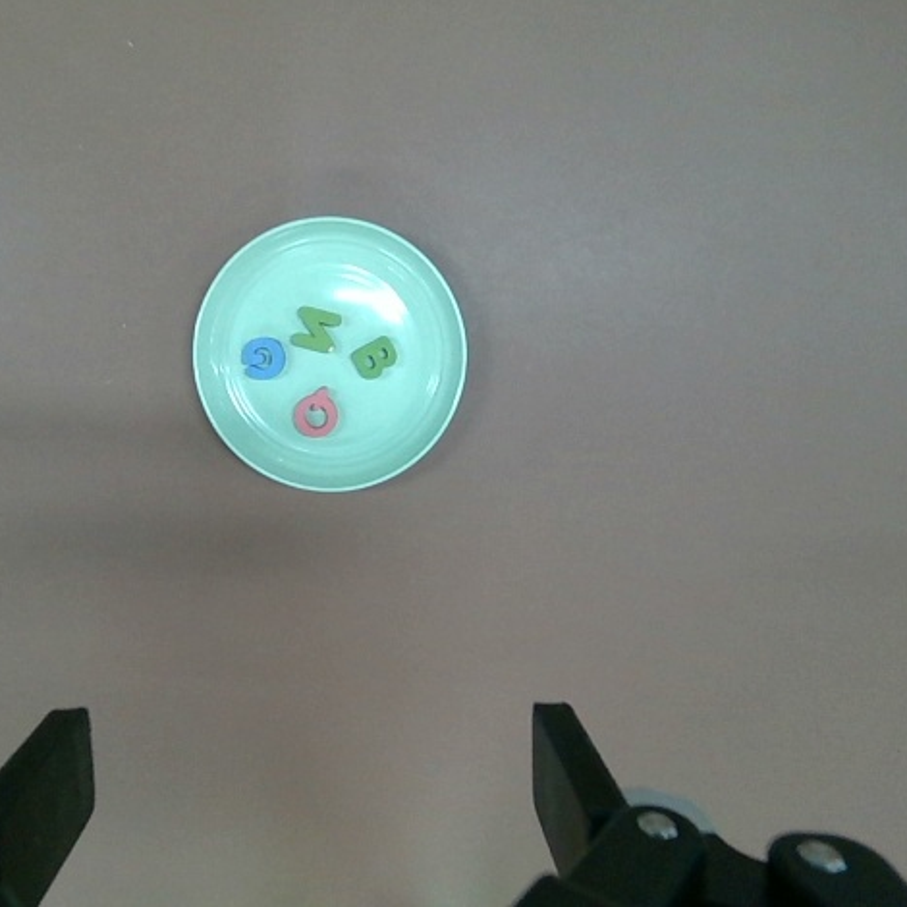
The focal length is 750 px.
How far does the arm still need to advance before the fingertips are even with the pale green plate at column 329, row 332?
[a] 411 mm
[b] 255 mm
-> [a] 411 mm
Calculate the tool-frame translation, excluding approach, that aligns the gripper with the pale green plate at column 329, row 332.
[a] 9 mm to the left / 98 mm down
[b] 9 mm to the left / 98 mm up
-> [b] 9 mm to the left / 98 mm up
